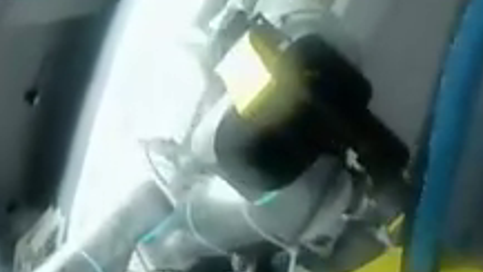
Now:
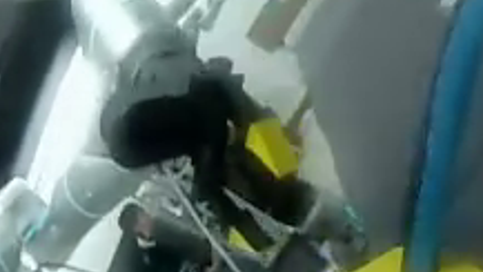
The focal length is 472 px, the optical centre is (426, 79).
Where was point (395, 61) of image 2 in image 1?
[439, 36]
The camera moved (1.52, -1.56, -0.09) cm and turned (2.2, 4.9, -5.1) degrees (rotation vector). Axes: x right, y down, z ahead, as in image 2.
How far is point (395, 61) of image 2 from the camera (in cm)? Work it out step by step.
Match in image 1: (439, 36)
Lens distortion: small
Without the rotation = (439, 36) rotated by (-2.2, -4.9, 5.1) degrees = (402, 54)
Parallax in x = 402 - 395 = 7 px, too small to triangulate
Depth by eye ≈ 104.7 cm
